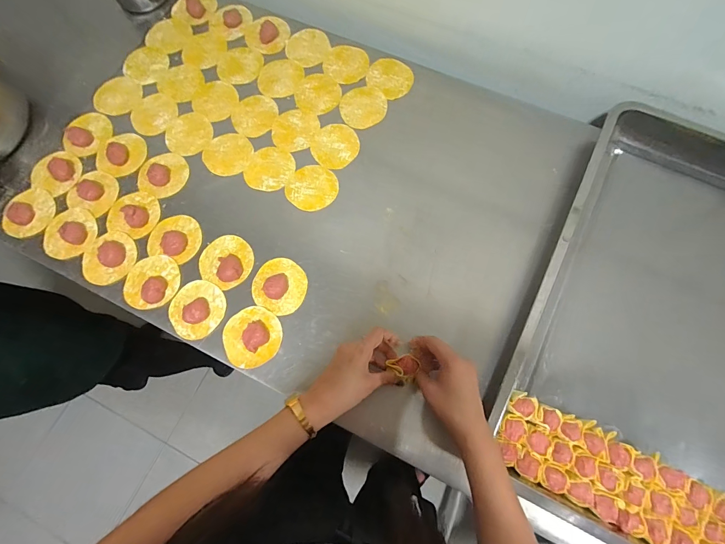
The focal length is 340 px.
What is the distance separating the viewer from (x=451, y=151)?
59.2cm

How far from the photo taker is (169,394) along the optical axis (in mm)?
1206

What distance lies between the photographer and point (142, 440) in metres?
1.224

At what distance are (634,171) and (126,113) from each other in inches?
34.18

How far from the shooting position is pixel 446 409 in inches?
15.00

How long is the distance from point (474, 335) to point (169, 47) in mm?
741

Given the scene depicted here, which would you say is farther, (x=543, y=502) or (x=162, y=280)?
(x=162, y=280)

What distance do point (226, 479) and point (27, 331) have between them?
56.0 centimetres

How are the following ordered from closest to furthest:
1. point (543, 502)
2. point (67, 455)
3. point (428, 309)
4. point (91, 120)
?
point (543, 502), point (428, 309), point (91, 120), point (67, 455)

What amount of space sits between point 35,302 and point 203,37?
57.4 centimetres

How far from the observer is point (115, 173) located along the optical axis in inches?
22.19

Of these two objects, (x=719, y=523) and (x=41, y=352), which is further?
(x=41, y=352)

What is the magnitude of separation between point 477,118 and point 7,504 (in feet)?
5.840

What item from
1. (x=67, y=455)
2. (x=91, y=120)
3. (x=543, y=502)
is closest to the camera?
(x=543, y=502)

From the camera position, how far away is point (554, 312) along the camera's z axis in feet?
1.624

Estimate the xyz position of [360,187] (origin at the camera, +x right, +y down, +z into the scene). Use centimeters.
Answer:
(-0.4, -13.5, 55.3)

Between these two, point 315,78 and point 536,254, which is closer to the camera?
point 536,254

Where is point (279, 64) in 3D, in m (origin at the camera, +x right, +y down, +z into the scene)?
(-0.152, -0.380, 0.629)

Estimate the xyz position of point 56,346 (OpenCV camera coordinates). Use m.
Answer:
(-0.589, 0.143, 0.662)

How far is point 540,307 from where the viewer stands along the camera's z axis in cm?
45.2

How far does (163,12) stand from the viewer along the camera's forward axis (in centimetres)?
68.7

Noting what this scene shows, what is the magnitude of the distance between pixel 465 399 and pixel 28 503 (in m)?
1.560

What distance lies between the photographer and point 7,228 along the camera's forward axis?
52.7 centimetres
